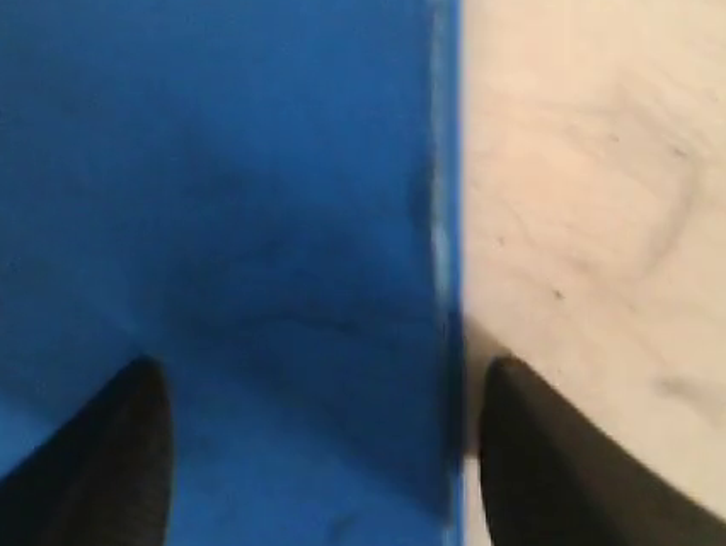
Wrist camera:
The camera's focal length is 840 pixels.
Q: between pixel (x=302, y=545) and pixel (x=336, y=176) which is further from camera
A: Pixel (x=302, y=545).
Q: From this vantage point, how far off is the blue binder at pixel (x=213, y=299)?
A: 4.7 in.
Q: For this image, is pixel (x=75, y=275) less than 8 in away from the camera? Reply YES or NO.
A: YES.
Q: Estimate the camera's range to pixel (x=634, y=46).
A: 4.2 in.
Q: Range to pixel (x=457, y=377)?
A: 4.9 in.
